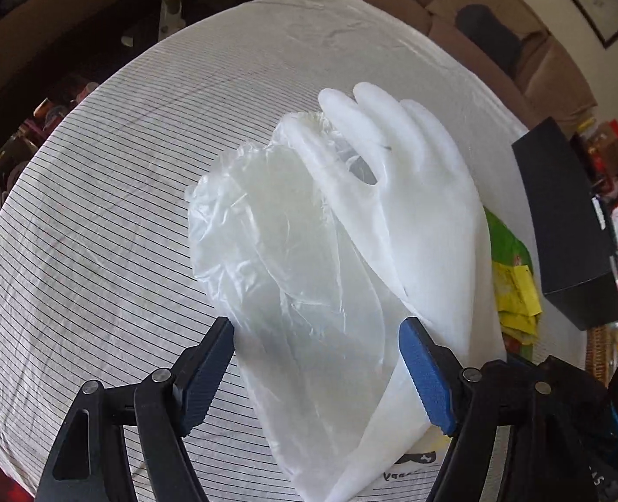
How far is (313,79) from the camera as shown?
226mm

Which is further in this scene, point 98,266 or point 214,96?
point 214,96

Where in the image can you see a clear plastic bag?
(288, 266)

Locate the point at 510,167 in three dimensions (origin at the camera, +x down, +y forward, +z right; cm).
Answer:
(-14.6, 35.6, 34.9)

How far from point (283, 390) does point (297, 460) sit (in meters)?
0.039

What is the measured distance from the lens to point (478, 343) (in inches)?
4.84

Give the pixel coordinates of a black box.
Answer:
[568,230]

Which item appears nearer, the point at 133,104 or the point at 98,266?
the point at 98,266

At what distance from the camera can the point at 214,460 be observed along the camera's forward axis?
100mm

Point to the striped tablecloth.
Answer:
[101,213]

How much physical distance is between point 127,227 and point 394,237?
13.8cm

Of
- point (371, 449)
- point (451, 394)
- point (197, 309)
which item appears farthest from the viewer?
point (197, 309)

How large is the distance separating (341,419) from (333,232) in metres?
0.091

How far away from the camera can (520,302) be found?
191 millimetres

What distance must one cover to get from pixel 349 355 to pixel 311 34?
35.8cm

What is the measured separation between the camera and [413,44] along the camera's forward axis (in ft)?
1.274

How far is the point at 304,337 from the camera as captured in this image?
12.0 cm

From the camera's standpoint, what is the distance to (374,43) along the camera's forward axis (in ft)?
1.051

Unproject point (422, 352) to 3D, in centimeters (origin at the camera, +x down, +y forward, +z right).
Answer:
(3.6, 8.5, 4.0)

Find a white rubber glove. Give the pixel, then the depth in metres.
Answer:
(411, 213), 0.113 metres

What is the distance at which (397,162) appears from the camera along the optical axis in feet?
0.379

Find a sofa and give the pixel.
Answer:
(515, 43)
